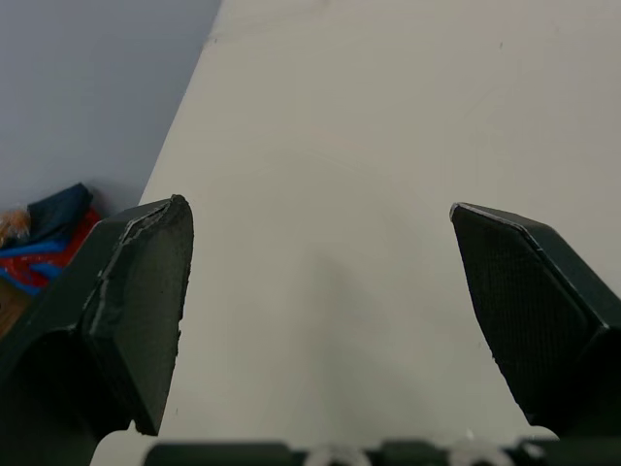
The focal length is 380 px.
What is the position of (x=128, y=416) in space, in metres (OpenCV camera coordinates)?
(-0.031, 0.031, 0.063)

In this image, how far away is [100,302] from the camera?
0.056 m

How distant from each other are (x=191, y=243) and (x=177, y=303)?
0.020m

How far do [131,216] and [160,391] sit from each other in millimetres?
34

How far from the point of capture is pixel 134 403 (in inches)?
2.45

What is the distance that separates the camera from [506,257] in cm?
7.6

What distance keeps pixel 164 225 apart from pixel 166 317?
18 mm

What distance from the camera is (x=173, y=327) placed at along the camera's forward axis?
7.8cm

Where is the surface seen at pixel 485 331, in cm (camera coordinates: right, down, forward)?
(3.9, 2.2, 8.4)

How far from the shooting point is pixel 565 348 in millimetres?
61

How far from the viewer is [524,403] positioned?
7.0cm

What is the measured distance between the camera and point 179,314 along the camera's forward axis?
0.274 ft

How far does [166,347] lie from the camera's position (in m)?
0.074

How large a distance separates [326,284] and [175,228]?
3.64 inches

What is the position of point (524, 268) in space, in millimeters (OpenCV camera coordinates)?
(39, 7, 70)

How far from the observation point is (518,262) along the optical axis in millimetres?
72

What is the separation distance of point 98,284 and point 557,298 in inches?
2.86
